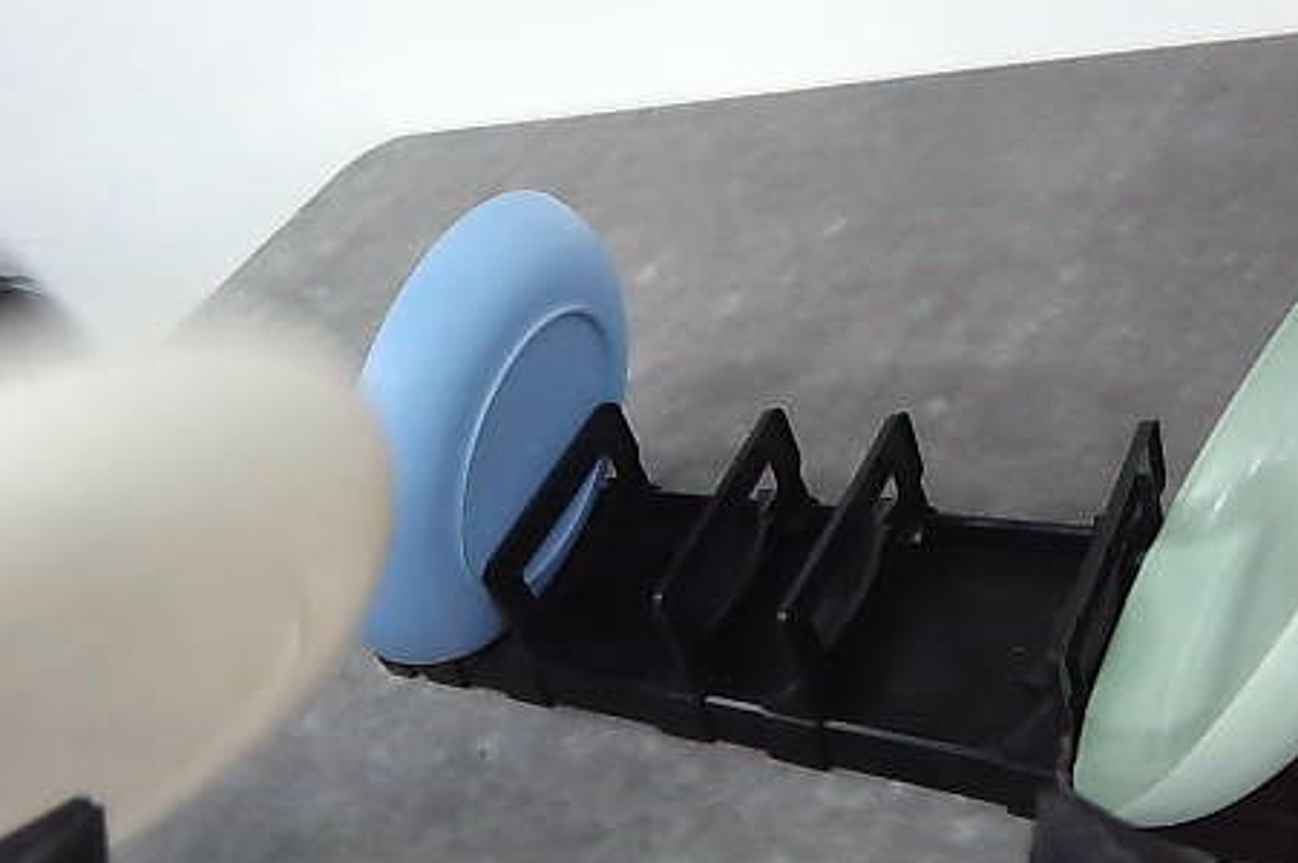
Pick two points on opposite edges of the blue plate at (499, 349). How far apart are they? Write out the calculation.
Actual size ≈ 18.0 cm
Opposite edges: (365, 623), (577, 215)
Size in pixels = √((577 − 365)² + (623 − 215)²) = 460 px
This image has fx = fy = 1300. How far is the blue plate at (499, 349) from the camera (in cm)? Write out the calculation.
Distance from the camera = focal length × actual size ÷ size in pixels = 1300 × 18.0 ÷ 460 = 50.9 cm
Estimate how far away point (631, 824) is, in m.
0.490
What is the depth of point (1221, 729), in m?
0.288
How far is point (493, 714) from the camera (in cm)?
56.4
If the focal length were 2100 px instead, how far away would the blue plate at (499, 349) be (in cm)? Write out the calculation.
Distance from the camera = focal length × actual size ÷ size in pixels = 2100 × 18.0 ÷ 460 = 82.2 cm
